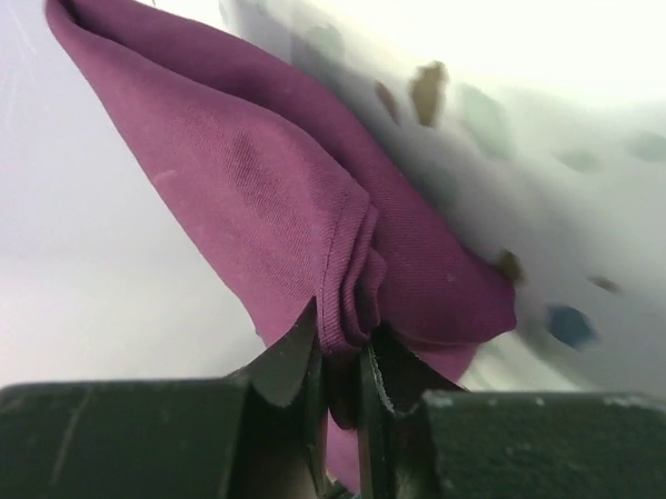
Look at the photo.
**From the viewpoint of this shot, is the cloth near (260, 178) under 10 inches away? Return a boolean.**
true

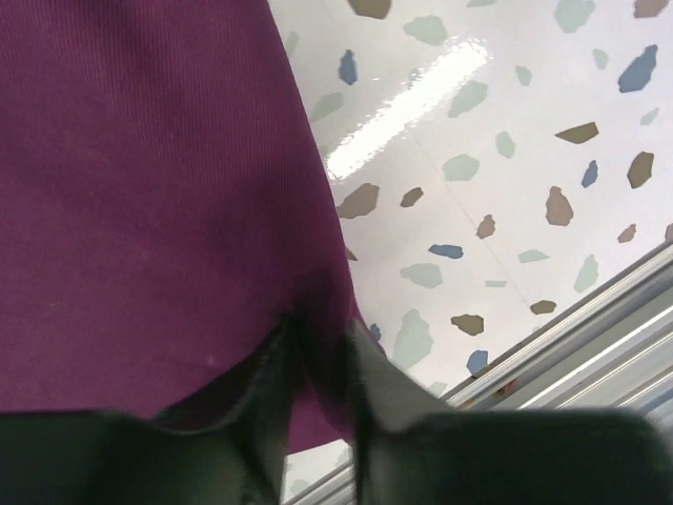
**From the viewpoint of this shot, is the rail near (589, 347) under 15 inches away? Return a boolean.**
true

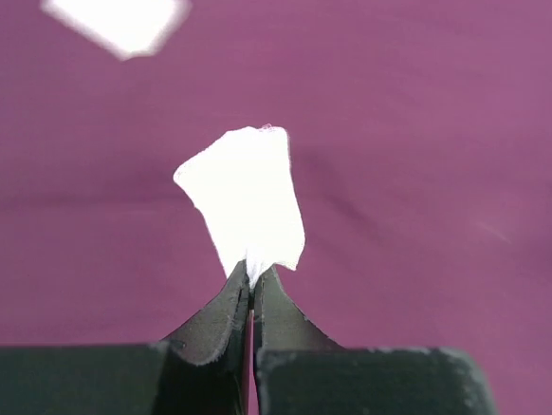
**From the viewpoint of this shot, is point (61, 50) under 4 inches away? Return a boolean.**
false

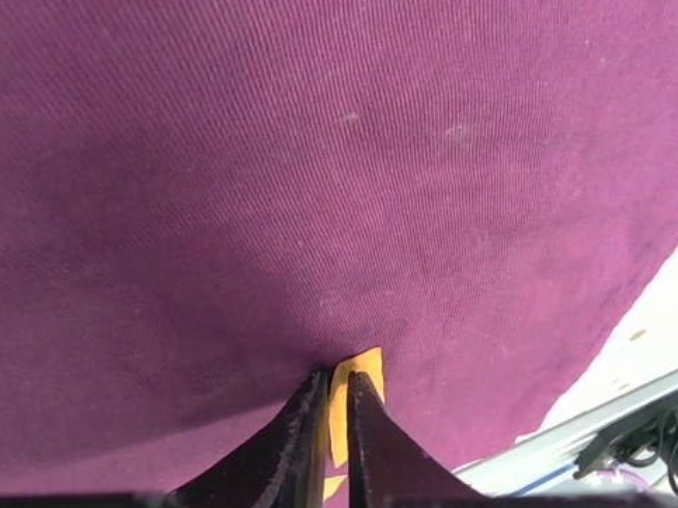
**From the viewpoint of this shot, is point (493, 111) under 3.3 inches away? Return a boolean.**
false

